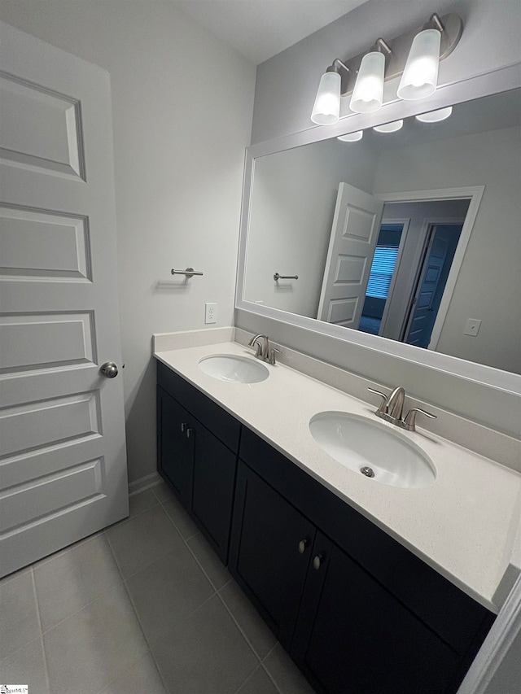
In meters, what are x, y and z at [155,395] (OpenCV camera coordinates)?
(-0.60, 0.27, 1.64)

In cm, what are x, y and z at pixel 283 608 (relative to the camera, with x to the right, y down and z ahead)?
(8, 90, 99)

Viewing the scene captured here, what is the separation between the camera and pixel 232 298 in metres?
1.81

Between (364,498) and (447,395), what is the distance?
0.55m

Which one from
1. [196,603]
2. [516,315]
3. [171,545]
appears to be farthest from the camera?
[171,545]

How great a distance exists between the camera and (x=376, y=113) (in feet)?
3.59

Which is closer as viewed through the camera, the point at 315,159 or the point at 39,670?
the point at 39,670

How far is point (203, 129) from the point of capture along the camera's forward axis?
141 centimetres

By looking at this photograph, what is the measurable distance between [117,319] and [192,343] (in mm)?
506

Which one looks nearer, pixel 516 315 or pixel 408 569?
pixel 408 569

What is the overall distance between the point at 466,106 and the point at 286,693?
6.70 ft

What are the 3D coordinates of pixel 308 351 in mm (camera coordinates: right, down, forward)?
(247, 25, 1467)

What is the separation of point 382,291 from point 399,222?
28 cm

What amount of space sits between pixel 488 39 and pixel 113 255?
4.59 ft

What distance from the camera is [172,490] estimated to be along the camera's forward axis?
164 cm

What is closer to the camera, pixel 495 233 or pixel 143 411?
pixel 495 233

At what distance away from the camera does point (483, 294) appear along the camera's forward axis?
976 millimetres

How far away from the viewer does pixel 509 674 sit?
43cm

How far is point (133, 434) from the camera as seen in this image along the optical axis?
1615 millimetres

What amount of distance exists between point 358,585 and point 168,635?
849 millimetres

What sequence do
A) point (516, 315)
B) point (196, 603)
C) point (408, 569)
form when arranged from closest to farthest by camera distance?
point (408, 569)
point (516, 315)
point (196, 603)

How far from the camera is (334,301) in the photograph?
1.44m

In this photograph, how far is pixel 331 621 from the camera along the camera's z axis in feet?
2.72
